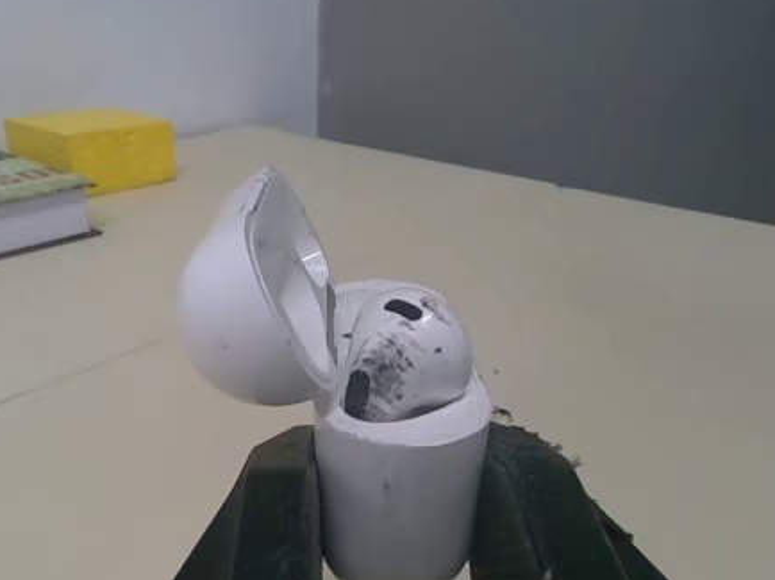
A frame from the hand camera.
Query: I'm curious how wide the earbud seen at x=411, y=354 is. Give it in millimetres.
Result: 13
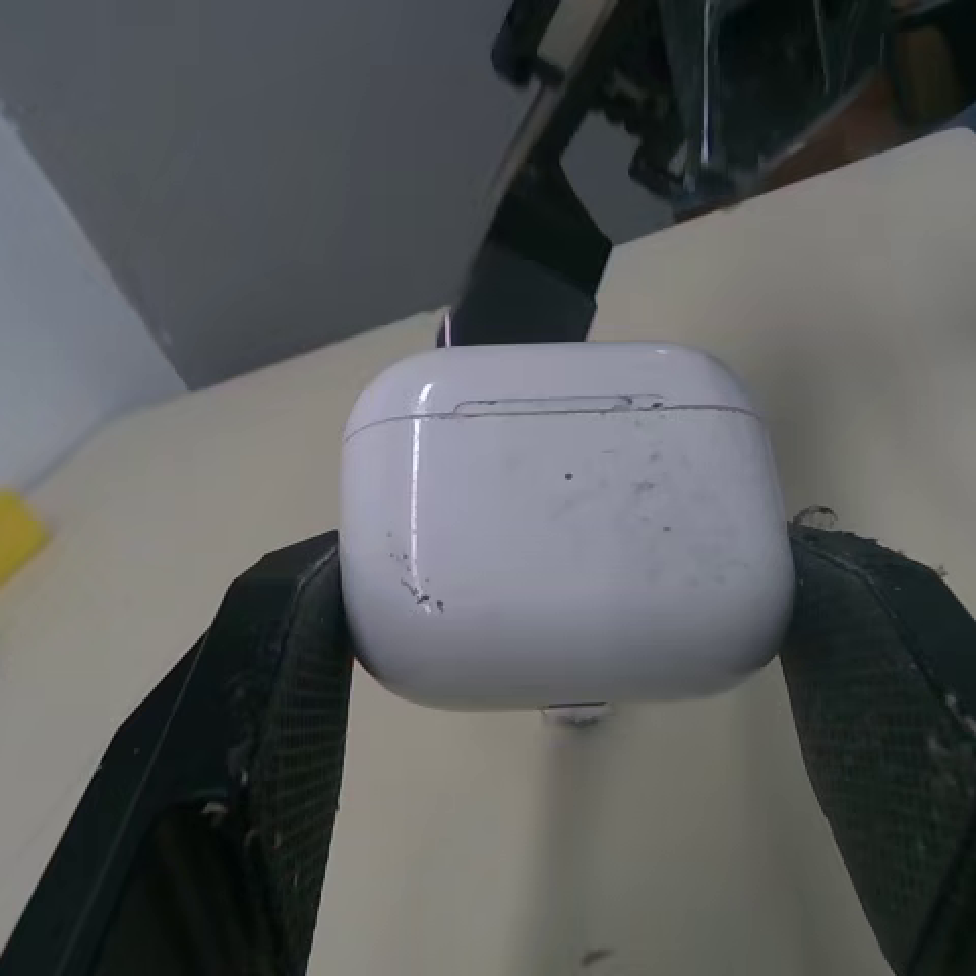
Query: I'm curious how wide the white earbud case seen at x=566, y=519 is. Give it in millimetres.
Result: 49
